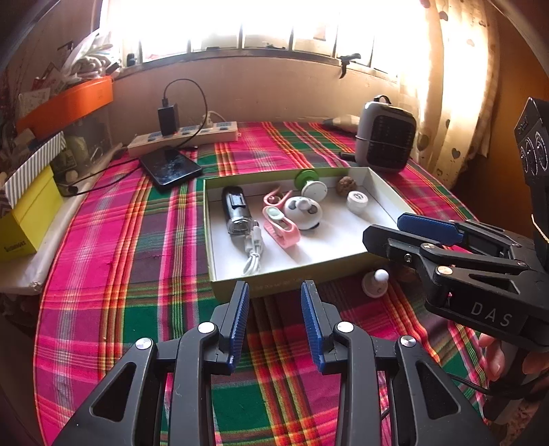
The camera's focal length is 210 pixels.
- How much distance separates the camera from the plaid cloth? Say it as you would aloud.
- Eighteen centimetres
